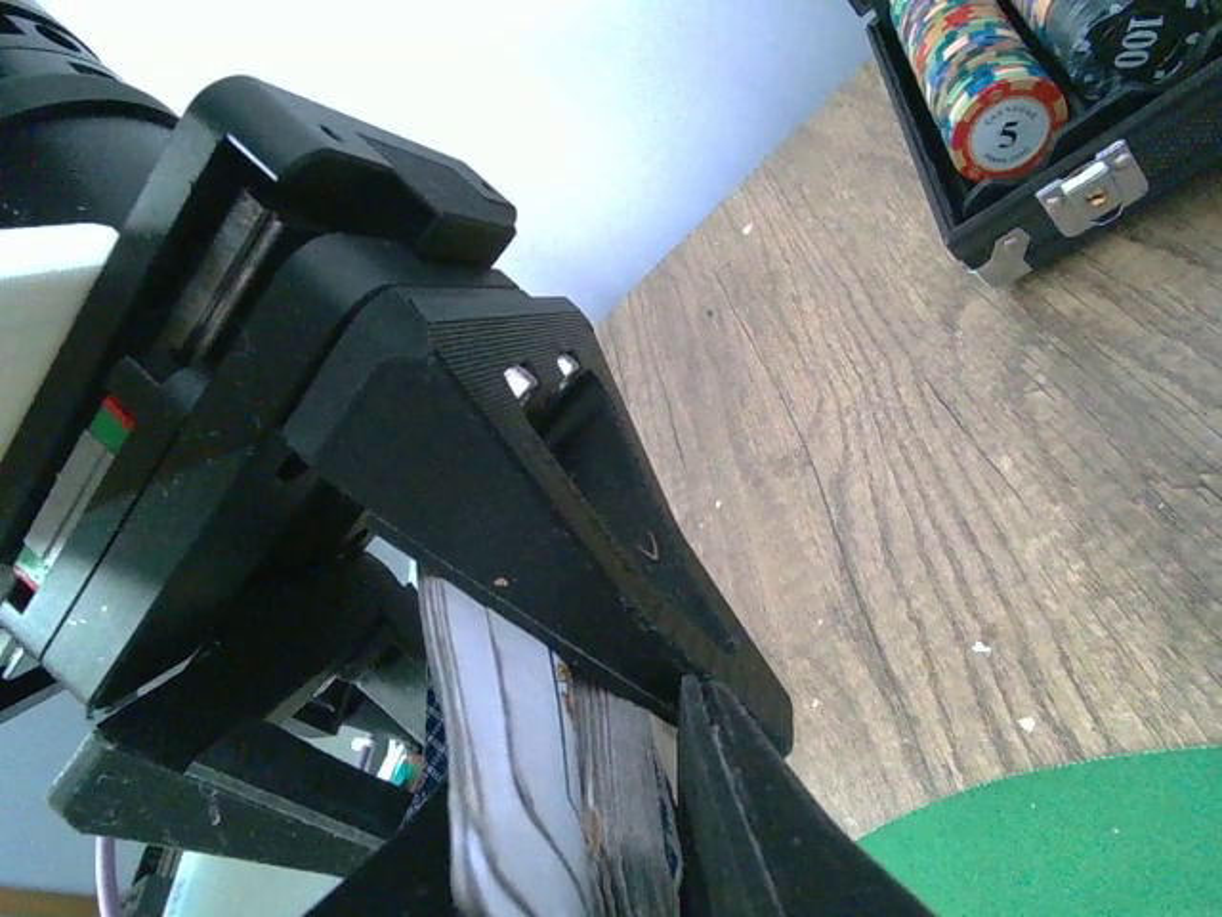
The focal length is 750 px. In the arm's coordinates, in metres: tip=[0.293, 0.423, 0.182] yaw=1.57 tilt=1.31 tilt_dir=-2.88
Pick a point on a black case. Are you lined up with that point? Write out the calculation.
Black case: pixel (995, 224)
Where the gripper would land if lowered vertically: (619, 727)
Error right in the picture ~ 0.065 m
Error up in the picture ~ 0.195 m
Picture right, in the arm's axes = (cos(yaw), sin(yaw)) = (cos(1.57), sin(1.57)) = (0.001, 1.000)
Picture up, in the arm's axes = (-sin(yaw), cos(yaw)) = (-1.000, 0.001)
Move = error right * picture right + error up * picture up = 0.065 * (0.001, 1.000) + 0.195 * (-1.000, 0.001) = (-0.195, 0.065) m
Target = tip + move = (0.293, 0.423) + (-0.195, 0.065) = (0.098, 0.488) m
Distance to move = sqrt((-0.195)**2 + 0.065**2) = 0.206 m
Lined up (within 0.02 m)? 0.206 >= 0.02, so no
